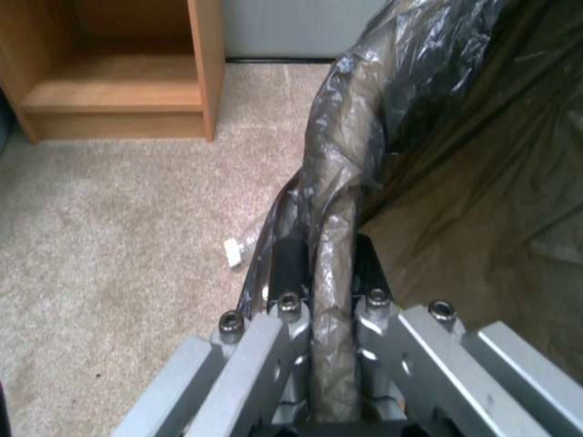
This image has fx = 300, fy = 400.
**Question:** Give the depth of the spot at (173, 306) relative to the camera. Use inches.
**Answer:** 18.2 in.

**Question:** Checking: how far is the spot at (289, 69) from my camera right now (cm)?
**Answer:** About 91.6 cm from the camera.

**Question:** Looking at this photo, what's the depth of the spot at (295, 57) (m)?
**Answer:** Roughly 0.932 m from the viewpoint.

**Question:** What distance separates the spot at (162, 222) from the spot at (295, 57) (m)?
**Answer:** ~0.591 m

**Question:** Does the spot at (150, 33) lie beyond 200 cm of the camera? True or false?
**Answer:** false

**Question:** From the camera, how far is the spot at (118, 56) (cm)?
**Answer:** The camera is 76.8 cm from the spot at (118, 56).

